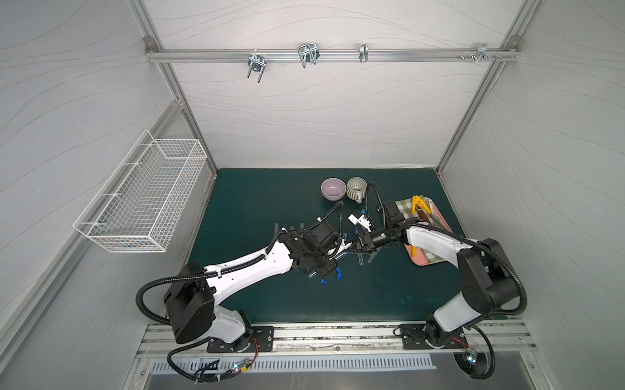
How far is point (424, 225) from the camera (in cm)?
62.0
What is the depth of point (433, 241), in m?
0.577
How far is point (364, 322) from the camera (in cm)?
78.5
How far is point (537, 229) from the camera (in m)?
0.729
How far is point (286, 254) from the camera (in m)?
0.532
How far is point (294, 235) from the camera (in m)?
0.587
